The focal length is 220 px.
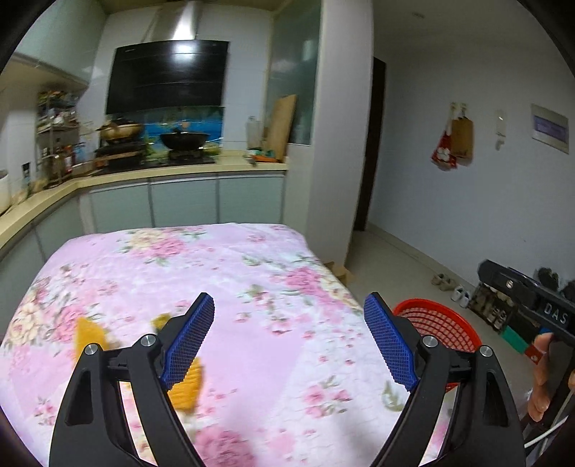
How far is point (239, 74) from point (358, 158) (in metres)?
1.10

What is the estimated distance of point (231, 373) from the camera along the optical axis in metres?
0.21

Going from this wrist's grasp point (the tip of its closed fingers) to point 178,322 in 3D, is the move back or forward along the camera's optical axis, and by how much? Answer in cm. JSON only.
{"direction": "back", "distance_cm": 5.0}

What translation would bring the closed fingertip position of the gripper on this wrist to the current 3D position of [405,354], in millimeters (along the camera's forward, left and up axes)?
(-66, -44, -8)

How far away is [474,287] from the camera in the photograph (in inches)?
53.22

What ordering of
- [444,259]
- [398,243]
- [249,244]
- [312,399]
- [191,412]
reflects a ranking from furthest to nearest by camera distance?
[398,243] → [444,259] → [249,244] → [312,399] → [191,412]

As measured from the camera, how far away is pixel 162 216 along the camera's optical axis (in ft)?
3.31

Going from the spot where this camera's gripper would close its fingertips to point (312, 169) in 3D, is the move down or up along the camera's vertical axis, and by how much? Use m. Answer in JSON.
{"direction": "up", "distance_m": 0.351}

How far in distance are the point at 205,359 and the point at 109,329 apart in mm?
153

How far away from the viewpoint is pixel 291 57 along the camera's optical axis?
1.00m

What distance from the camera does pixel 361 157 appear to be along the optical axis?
1.05m

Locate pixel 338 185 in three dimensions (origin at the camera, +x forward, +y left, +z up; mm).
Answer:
(1068, -257, 268)

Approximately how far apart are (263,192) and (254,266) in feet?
2.82

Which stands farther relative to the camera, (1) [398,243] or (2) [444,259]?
(1) [398,243]

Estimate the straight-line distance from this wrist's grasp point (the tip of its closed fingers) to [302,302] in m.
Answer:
0.20

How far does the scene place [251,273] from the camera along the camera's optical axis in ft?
1.26

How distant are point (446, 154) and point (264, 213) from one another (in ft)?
5.11

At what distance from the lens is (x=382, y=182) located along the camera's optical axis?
7.303ft

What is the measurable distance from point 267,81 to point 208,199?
3.507 ft

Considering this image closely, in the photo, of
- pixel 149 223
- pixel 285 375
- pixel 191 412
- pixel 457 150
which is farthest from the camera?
pixel 457 150

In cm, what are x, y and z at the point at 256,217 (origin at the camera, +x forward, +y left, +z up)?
(125.2, 17.8, 12.0)

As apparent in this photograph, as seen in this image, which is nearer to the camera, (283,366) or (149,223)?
(283,366)

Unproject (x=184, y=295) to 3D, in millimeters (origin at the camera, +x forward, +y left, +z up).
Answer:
(314, 161, -89)

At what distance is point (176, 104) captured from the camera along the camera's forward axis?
3.729 ft

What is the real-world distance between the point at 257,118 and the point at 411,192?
1.57 metres

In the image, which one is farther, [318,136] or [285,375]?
[318,136]

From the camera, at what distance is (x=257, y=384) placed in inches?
7.82
